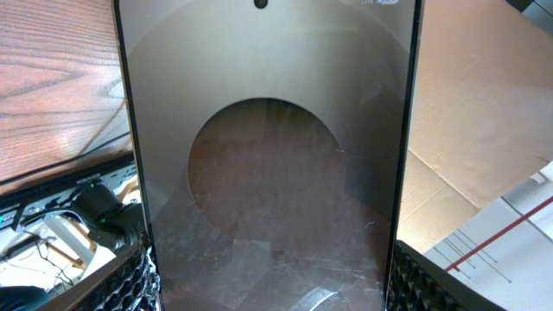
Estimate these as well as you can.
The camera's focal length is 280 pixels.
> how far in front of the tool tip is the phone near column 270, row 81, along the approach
0.3 inches
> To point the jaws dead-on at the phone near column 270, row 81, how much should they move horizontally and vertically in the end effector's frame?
0.1 inches to the left and 2.2 inches up
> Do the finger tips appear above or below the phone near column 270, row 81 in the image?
below
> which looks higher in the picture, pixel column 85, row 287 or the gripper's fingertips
the gripper's fingertips
